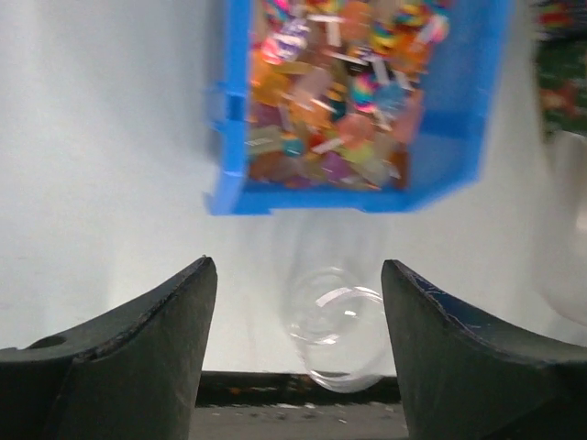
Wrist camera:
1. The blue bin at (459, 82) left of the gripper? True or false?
False.
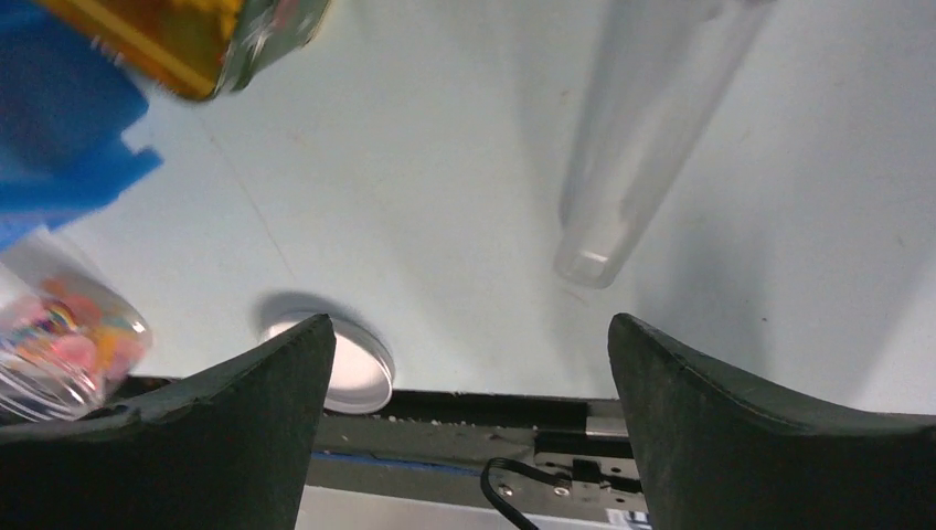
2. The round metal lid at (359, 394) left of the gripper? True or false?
True.
